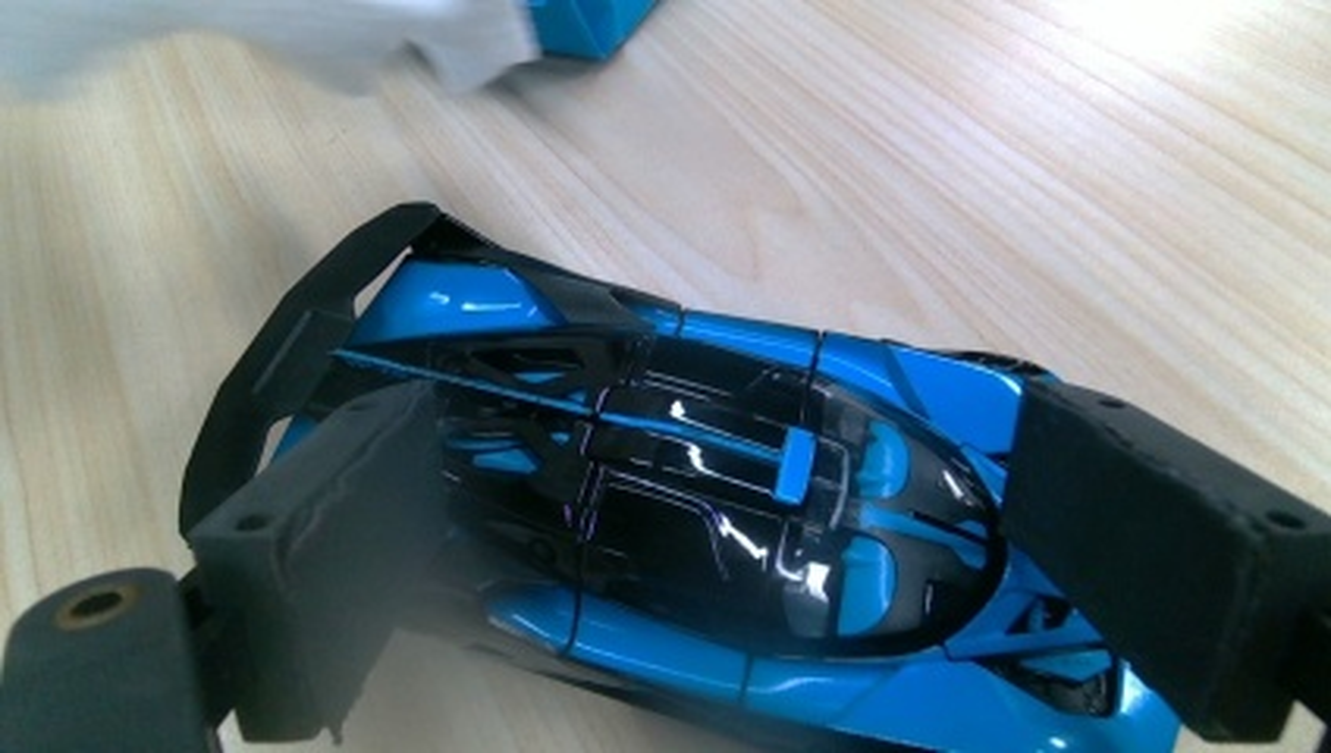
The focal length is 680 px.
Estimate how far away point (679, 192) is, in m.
0.17
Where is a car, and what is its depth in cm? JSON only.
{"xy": [726, 547], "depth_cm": 9.2}
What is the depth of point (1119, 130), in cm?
17.6
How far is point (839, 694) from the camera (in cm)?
8.9
